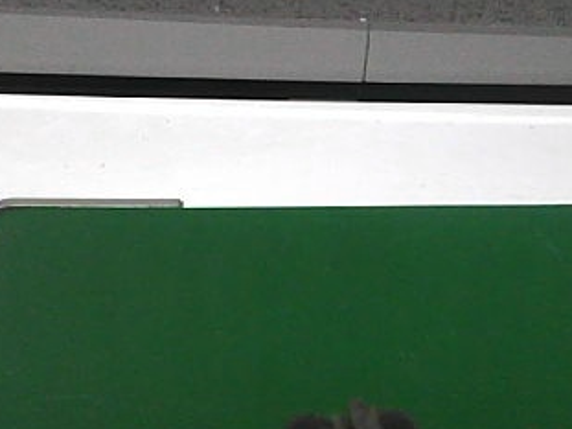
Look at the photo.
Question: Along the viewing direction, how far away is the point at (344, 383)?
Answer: Estimated at 32 centimetres.

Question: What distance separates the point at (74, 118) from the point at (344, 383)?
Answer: Around 29 centimetres, point to point.

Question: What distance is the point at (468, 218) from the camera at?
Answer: It's roughly 39 centimetres from the lens.

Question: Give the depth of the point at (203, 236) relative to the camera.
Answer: I'd estimate 38 centimetres.

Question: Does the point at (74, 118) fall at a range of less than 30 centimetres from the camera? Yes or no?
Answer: no

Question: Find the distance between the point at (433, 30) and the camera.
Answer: Approximately 55 centimetres.

